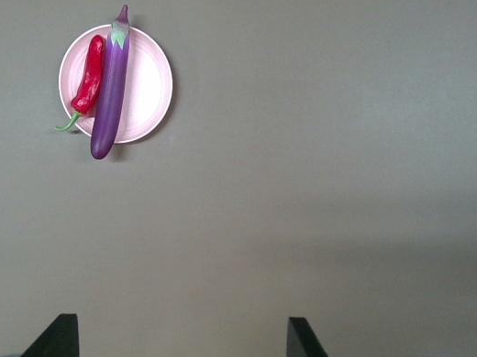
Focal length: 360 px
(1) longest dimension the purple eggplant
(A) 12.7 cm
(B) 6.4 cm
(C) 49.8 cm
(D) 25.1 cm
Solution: D
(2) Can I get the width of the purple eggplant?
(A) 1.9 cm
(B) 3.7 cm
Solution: B
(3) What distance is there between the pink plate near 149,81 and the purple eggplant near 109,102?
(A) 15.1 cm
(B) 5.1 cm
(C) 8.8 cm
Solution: C
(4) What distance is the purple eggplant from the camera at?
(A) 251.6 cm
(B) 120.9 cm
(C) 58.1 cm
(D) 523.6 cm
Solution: C
